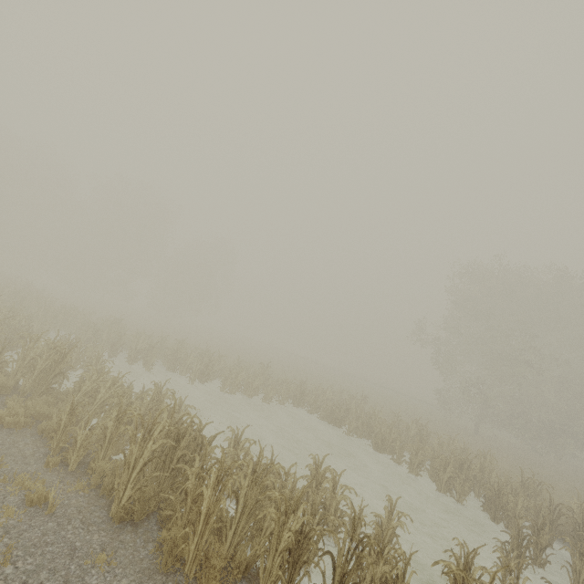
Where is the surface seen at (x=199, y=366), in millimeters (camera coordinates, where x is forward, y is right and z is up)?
(17328, -5496, -4413)

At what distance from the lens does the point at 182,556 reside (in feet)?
14.9

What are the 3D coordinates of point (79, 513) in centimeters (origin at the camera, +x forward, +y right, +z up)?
(520, -378, -394)

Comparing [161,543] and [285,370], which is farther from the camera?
[285,370]

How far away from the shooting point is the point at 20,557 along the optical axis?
4.14 m

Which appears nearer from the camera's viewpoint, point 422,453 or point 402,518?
point 402,518

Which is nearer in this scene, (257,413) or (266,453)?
(266,453)

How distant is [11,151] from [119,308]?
22.6 m

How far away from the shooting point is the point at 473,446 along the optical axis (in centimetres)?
2222

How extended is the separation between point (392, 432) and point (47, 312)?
65.9ft

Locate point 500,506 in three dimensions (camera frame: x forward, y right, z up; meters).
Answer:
(10.93, 7.80, -8.04)

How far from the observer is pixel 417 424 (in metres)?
18.2

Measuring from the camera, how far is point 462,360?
104 feet

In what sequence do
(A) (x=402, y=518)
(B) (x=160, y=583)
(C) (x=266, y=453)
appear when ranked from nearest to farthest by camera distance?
(B) (x=160, y=583) < (A) (x=402, y=518) < (C) (x=266, y=453)

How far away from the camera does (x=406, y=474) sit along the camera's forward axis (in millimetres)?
14141

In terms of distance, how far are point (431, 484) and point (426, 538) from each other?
4.59 metres

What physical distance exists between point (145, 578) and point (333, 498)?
4.78 metres

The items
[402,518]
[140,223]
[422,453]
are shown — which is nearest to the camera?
[402,518]
